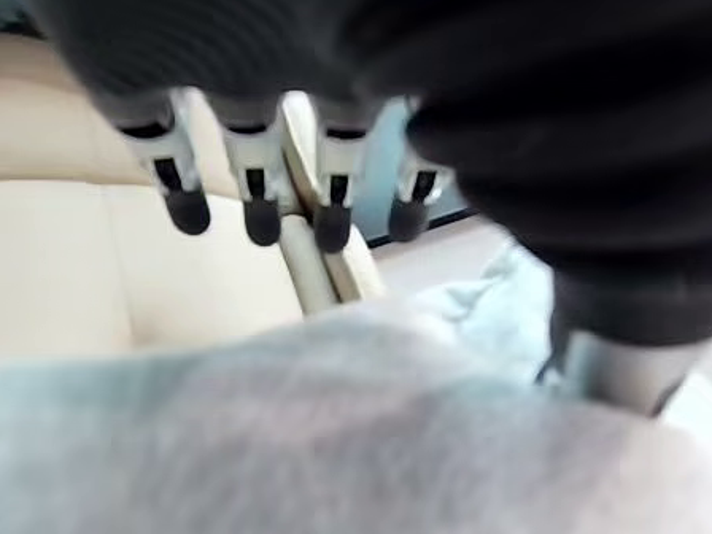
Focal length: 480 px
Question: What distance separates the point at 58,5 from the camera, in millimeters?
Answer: Roughly 65 mm.

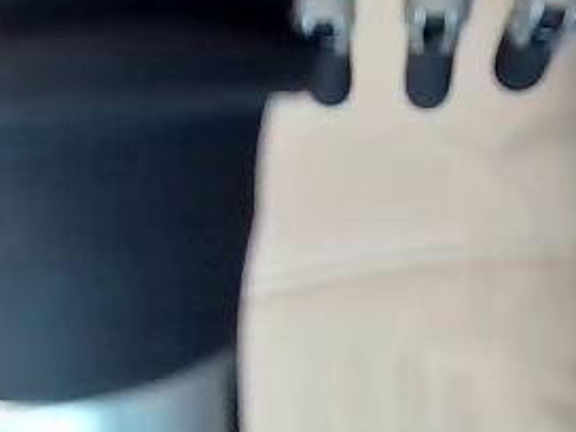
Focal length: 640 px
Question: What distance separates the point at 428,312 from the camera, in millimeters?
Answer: Roughly 255 mm.

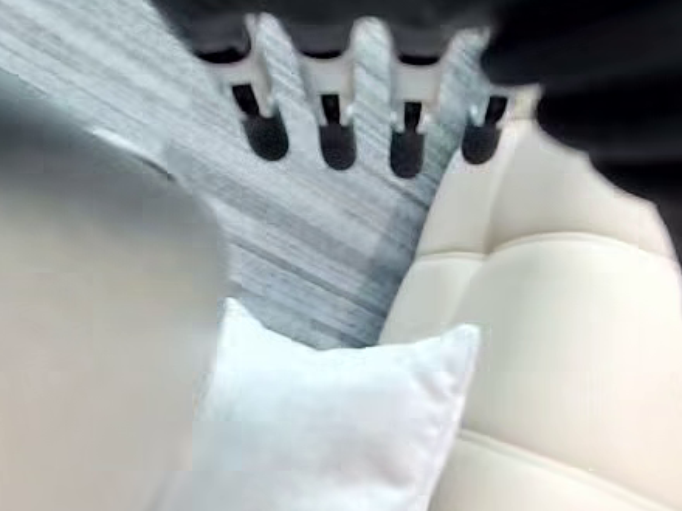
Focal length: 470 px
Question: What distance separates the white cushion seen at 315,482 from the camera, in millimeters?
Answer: Roughly 271 mm.

